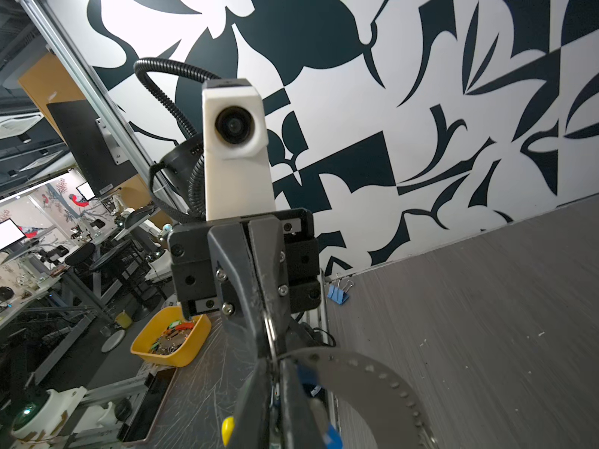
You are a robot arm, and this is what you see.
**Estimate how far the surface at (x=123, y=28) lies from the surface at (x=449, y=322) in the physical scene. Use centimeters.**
84.3

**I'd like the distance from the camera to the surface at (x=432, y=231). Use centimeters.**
71.0

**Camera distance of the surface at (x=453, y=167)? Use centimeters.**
63.2

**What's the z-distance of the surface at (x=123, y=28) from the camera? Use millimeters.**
491

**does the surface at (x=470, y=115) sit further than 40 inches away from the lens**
no

